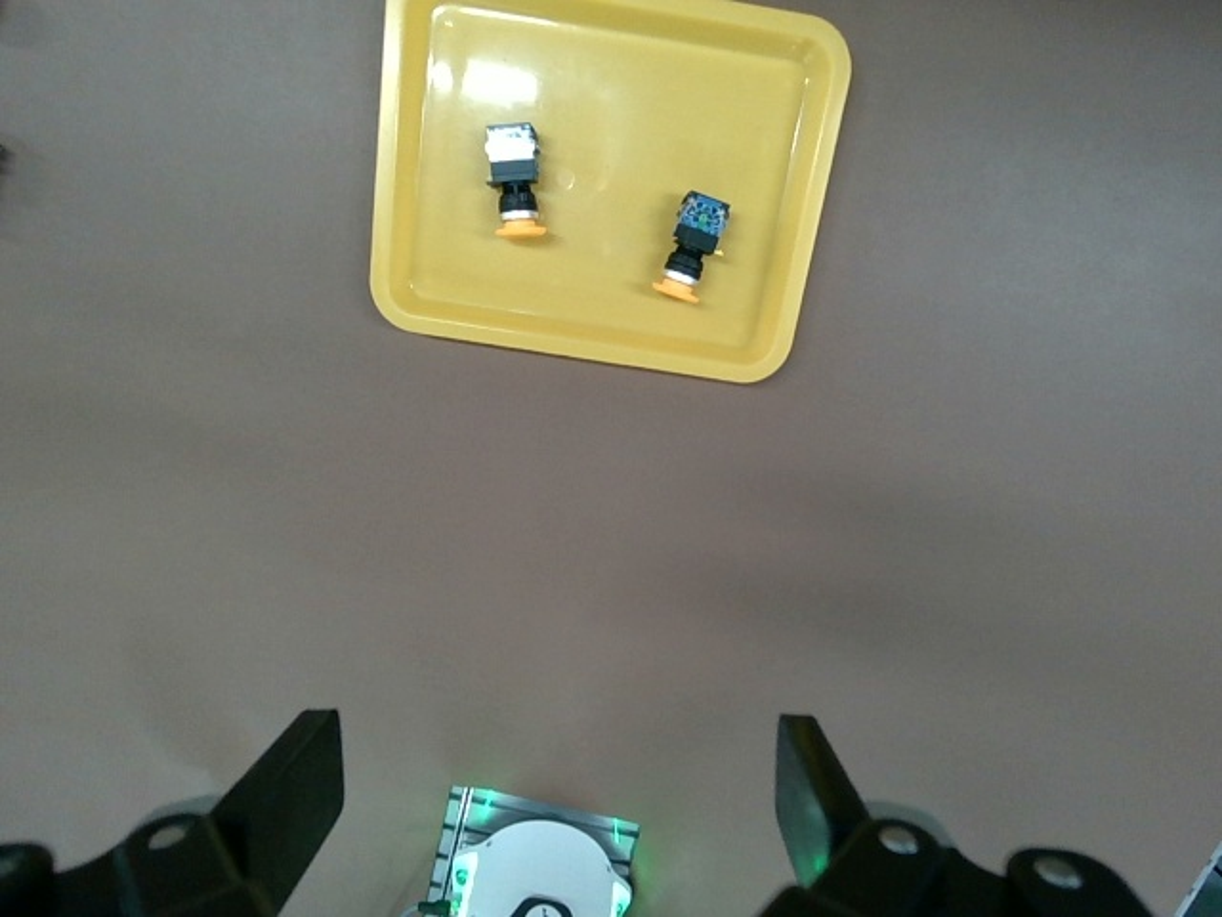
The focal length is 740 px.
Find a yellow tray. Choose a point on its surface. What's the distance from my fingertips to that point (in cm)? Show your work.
Where the fingertips would meet: pixel (567, 730), depth: about 16.4 cm
Yellow tray: pixel (766, 115), depth: about 55.9 cm
Forward = object depth - fingertip depth = 55.9 - 16.4 = 39.5 cm
Right of the fingertips: about 12.5 cm
Down from the fingertips: about -32.3 cm
Distance = sqrt(forward^2 + right^2 + down^2) = sqrt(39.5^2 + 12.5^2 + (-32.3)^2) = 52.5 cm
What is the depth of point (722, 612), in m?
0.681
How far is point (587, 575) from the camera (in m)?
0.672
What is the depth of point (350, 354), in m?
0.617
